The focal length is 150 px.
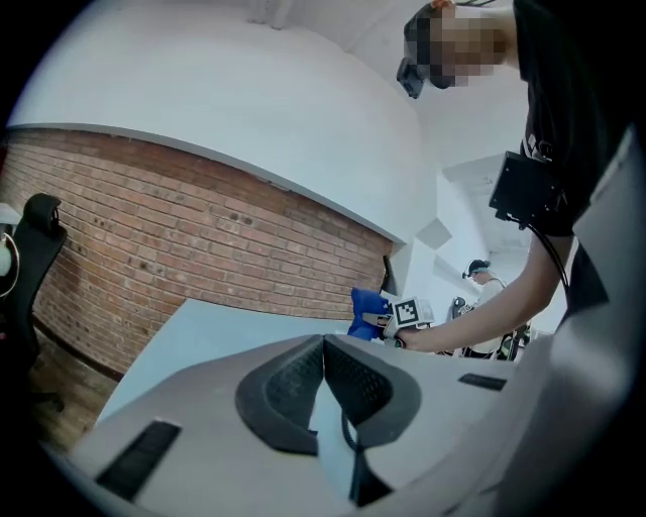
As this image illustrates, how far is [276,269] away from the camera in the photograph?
78.6cm

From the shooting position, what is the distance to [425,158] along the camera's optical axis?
110.3 centimetres

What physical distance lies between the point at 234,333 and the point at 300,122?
3.343ft

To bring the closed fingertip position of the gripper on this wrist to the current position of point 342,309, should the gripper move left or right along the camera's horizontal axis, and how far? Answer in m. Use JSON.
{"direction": "right", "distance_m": 0.131}

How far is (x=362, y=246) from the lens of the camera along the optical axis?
1050mm

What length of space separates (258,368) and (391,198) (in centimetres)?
112.6

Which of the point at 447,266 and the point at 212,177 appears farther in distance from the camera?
the point at 447,266

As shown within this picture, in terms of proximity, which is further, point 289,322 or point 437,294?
point 437,294

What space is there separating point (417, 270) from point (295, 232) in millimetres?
959

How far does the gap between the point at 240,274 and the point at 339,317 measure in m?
0.684

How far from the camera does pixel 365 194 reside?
2.810 ft

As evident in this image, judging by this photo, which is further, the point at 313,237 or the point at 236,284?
the point at 313,237

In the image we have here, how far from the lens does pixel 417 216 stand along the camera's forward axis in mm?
1052

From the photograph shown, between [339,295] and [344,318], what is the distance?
0.186 metres

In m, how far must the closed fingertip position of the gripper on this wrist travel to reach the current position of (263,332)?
0.582

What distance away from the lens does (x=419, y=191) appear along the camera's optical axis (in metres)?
1.079

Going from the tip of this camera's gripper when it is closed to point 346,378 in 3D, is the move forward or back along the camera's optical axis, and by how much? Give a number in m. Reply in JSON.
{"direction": "back", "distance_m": 0.031}

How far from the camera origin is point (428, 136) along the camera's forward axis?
3.701 feet

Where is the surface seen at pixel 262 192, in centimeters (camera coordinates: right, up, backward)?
(-30.7, 33.6, -72.6)

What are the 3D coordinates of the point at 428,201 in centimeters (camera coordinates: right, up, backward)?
(81.1, 42.6, -99.1)

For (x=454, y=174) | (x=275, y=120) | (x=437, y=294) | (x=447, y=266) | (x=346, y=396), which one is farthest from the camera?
(x=437, y=294)

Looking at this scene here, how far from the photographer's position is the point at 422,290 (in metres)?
1.131

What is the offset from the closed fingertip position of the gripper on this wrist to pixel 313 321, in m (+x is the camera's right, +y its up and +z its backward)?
(-0.060, -0.323, -0.736)

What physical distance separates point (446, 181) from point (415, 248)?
2.300 feet

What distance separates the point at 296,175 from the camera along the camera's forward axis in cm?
66.2

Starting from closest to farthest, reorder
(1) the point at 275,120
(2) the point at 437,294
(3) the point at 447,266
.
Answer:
(1) the point at 275,120 < (3) the point at 447,266 < (2) the point at 437,294

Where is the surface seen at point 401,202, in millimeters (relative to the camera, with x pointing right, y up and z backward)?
(578, 401, -1011)
